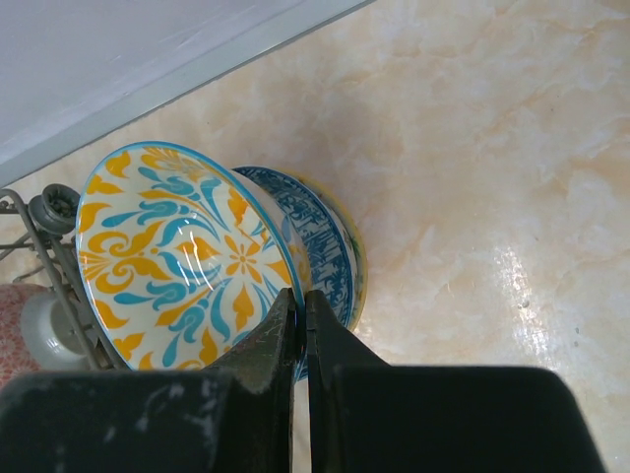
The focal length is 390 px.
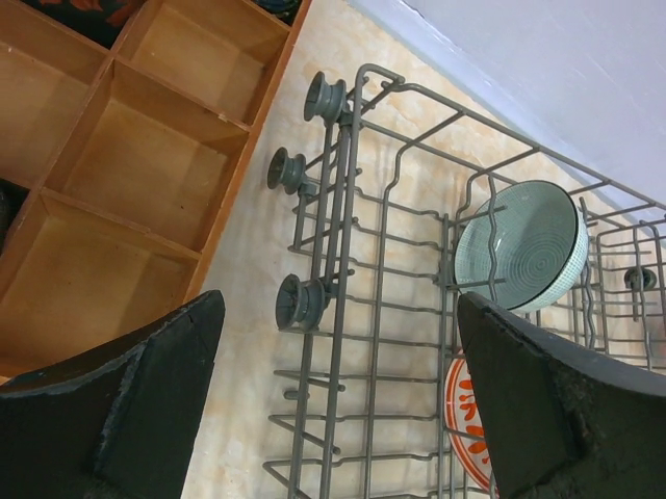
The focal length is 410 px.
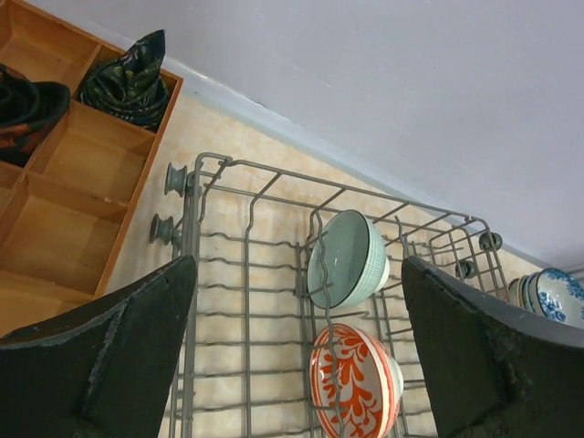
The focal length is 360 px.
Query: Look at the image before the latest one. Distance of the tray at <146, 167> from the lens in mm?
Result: 259 mm
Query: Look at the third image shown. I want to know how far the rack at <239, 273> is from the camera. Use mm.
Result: 402 mm
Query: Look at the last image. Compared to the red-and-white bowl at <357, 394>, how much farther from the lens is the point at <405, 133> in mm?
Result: 153 mm
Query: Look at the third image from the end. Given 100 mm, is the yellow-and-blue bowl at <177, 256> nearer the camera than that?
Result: No
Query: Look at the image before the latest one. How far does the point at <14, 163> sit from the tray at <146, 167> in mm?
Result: 68 mm
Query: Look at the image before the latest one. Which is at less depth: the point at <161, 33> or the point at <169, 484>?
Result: The point at <169, 484>
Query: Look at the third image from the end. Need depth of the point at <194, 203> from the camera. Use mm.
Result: 183 mm
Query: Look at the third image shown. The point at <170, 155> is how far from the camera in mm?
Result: 414 mm
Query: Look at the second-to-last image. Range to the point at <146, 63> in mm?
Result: 270 mm
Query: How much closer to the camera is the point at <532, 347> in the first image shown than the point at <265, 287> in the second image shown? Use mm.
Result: 41 mm
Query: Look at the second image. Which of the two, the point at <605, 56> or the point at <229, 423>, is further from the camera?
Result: The point at <605, 56>
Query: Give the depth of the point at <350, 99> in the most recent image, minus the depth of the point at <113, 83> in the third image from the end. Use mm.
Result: 163 mm
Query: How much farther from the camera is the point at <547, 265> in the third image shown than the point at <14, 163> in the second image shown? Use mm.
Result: 573 mm
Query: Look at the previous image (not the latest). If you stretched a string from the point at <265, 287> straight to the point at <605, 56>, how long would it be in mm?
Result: 402 mm
